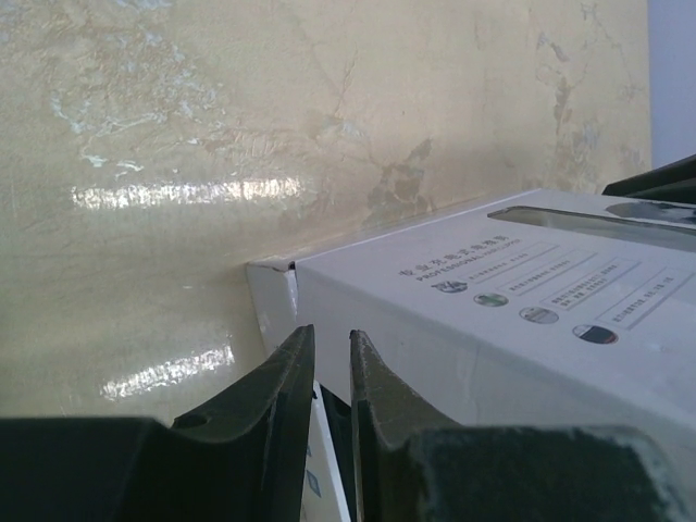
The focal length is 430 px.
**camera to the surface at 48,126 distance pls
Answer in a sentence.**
In this image, the depth of the surface at 48,126 is roughly 21.2 centimetres.

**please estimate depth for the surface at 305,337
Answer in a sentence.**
The camera depth at the surface at 305,337 is 12.9 centimetres.

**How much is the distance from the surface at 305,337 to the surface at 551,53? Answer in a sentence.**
The distance separating the surface at 305,337 and the surface at 551,53 is roughly 51.8 centimetres.

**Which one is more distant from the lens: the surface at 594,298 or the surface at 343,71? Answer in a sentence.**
Of the surface at 594,298 and the surface at 343,71, the more distant from the viewpoint is the surface at 343,71.

